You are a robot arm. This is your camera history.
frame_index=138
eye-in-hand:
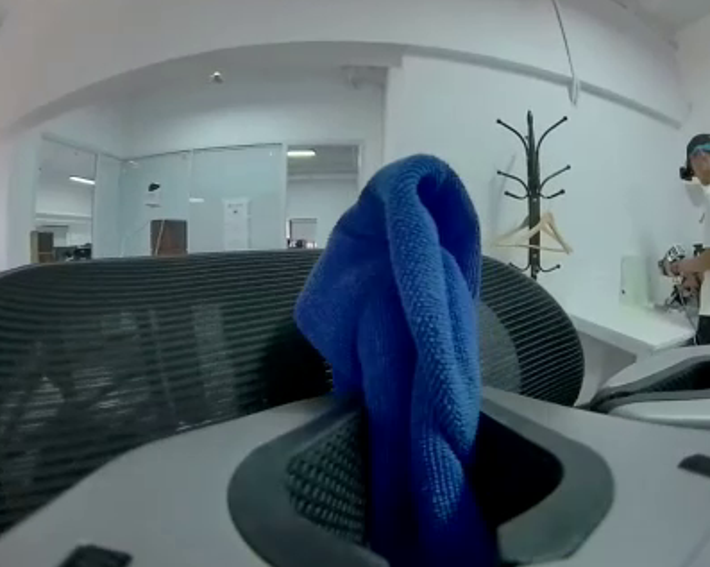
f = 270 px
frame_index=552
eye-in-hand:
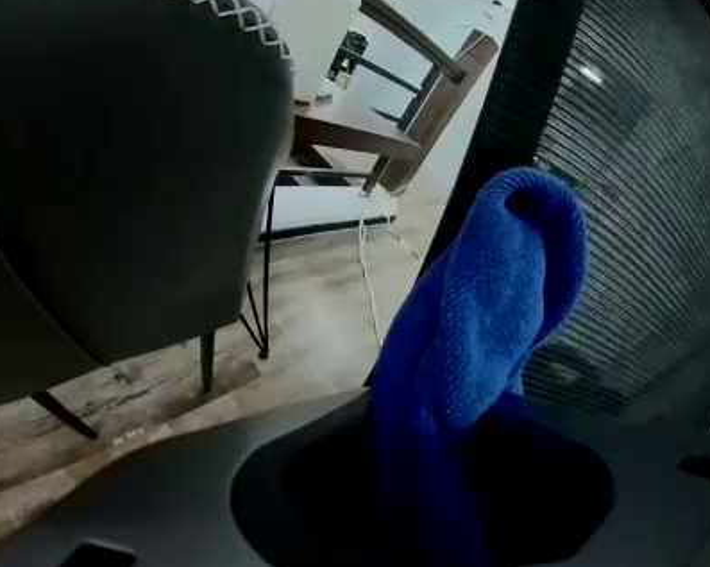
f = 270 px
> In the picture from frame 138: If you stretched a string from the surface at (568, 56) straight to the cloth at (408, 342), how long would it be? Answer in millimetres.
roughly 2012 mm
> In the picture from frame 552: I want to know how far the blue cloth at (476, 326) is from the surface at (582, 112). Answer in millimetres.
roughly 120 mm
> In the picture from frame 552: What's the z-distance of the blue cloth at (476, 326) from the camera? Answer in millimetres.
roughly 74 mm
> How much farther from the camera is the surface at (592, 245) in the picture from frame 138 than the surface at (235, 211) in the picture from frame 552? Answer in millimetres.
968 mm
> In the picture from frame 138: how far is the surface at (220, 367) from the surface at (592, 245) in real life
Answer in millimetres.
roughly 1761 mm
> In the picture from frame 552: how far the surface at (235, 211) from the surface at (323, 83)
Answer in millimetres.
roughly 185 mm
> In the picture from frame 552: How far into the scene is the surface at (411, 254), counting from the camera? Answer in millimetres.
roughly 1654 mm
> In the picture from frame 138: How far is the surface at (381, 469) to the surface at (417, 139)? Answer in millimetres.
roughly 1346 mm
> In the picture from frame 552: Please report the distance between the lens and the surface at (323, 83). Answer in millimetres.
roughly 256 mm
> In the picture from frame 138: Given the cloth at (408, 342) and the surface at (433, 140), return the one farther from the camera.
the surface at (433, 140)
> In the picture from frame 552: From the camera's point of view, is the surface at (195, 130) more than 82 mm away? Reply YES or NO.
YES
